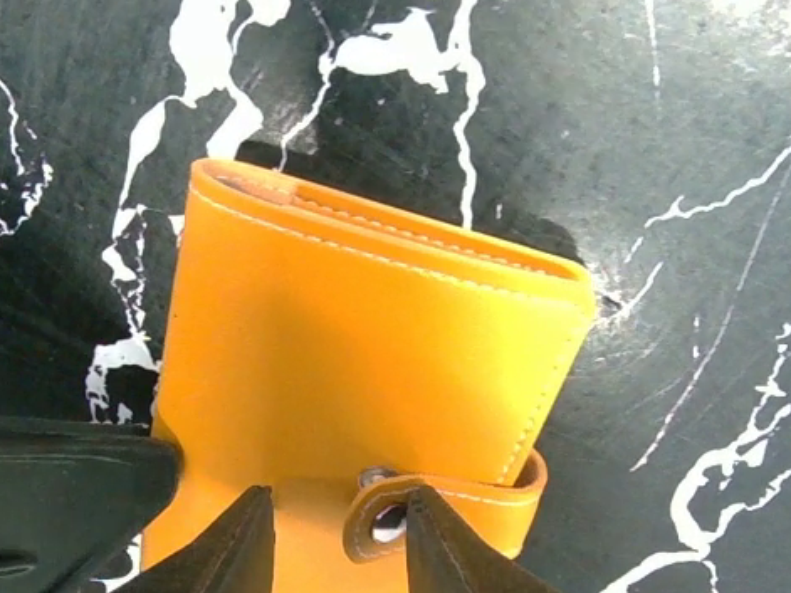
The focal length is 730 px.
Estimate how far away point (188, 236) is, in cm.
12.8
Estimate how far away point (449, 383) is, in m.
0.14
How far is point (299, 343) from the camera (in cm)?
13.6
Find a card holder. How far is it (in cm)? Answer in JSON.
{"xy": [378, 330], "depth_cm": 13.3}
